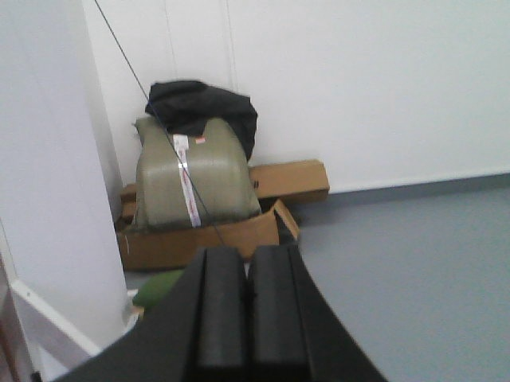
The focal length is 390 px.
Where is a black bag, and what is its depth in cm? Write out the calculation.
Pixel: (203, 108)
Edges: (195, 136), (213, 86)
Span in pixels = sqrt((213 - 195)**2 + (136 - 86)**2) = 53 px
Actual span ~ 29.2 cm
Depth = focal length * actual span / span in pixels = 390 * 29.2 / 53 = 214.9 cm
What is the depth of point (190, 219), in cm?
190.9
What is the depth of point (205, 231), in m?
1.96
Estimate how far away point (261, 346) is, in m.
0.08
